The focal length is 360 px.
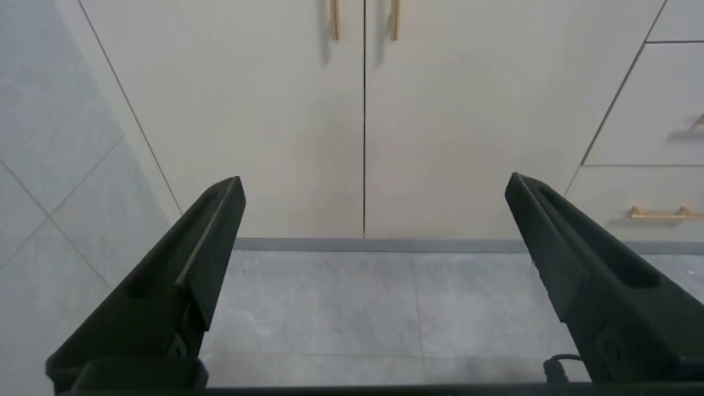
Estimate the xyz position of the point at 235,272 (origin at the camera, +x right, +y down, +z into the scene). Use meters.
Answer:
(-0.283, 0.168, 0.884)

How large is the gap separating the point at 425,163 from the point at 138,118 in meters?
0.520

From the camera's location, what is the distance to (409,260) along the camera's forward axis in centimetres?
90.2

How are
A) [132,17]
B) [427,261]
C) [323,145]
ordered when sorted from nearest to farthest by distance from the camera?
1. [132,17]
2. [323,145]
3. [427,261]

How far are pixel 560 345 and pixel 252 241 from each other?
0.735 meters

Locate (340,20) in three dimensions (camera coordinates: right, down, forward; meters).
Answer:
(-0.014, -0.261, 0.501)

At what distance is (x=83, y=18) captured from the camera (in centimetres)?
51.2

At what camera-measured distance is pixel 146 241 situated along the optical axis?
710 millimetres

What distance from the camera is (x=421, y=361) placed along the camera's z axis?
0.718 metres

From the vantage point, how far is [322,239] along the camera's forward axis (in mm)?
828

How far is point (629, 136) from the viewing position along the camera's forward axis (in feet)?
2.009

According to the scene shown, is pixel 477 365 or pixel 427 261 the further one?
pixel 427 261

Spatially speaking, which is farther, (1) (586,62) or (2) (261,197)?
(2) (261,197)

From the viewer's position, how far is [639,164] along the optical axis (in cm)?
65.1

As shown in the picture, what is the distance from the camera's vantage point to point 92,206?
1.885ft

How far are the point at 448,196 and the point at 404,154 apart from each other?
0.141 metres

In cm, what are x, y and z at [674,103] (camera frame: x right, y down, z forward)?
(52.9, -16.5, 56.9)

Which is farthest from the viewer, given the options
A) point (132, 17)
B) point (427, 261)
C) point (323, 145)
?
point (427, 261)

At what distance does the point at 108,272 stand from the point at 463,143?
663 mm

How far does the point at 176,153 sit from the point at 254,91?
0.212 meters

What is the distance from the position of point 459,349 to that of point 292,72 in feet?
2.041

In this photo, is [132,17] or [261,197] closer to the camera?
[132,17]

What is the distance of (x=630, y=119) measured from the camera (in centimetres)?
58.8
